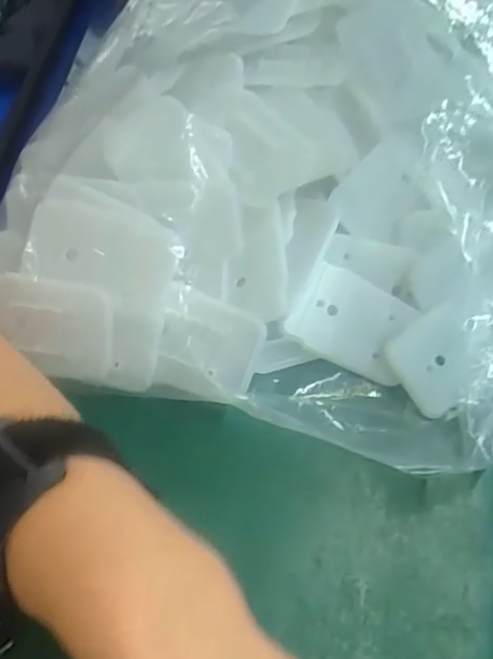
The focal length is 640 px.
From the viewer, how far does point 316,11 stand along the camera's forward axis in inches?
13.70

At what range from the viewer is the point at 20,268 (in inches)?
10.99

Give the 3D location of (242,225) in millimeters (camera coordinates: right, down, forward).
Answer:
(-3, -48, 308)

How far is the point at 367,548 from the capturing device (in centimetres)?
27.5

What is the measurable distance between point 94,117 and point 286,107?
92mm

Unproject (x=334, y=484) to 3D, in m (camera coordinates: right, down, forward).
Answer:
(0.039, 0.069, 0.284)

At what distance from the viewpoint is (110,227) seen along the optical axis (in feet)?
0.910

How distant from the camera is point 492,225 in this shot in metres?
0.264

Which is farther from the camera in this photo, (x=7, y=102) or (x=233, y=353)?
(x=7, y=102)

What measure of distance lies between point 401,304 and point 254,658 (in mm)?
201

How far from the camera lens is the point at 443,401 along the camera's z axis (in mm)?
309

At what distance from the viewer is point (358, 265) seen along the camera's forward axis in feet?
1.062

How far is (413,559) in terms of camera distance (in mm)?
276

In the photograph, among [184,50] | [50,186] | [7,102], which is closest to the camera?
[50,186]

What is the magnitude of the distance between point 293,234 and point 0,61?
40.9 cm

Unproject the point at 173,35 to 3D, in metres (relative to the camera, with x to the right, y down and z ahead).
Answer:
(-0.036, -0.139, 0.315)

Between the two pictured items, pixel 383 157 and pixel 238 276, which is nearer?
pixel 238 276

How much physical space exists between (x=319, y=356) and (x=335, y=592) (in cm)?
10.8

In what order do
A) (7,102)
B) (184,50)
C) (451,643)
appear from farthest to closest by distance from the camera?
(7,102) → (184,50) → (451,643)

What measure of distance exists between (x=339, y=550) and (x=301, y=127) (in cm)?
19.7

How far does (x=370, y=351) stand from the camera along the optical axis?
0.314 meters

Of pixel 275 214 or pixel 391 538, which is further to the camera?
pixel 275 214

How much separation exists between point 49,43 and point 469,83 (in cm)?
39.9
